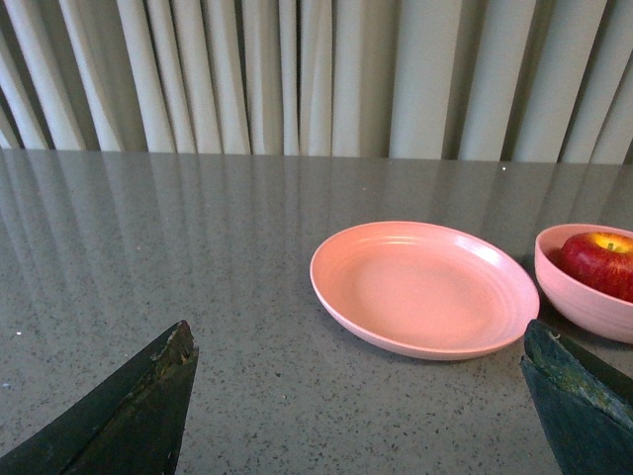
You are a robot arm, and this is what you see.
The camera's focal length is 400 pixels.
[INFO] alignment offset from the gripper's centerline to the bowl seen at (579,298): right: 0.187 m and down: 0.112 m
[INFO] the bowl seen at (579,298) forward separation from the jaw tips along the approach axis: 0.154 m
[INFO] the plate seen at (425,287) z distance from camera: 0.371 m
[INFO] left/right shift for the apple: right: 0.222 m
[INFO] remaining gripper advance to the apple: 0.186 m
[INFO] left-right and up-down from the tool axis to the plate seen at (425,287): right: 0.094 m and down: 0.152 m
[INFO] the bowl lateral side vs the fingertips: right
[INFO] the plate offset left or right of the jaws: right: 0.094 m
